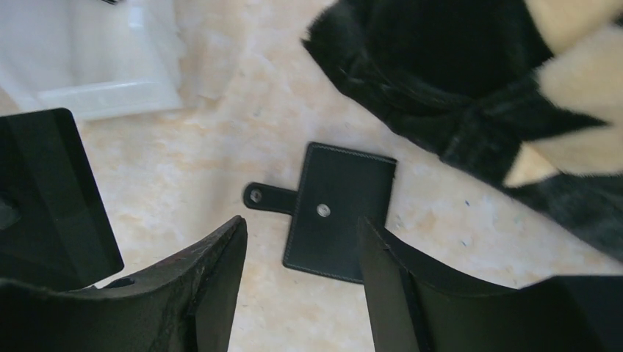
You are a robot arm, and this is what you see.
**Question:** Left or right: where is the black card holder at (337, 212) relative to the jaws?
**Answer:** Right.

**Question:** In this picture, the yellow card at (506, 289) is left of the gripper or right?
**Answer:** No yellow card in view, so I can't say.

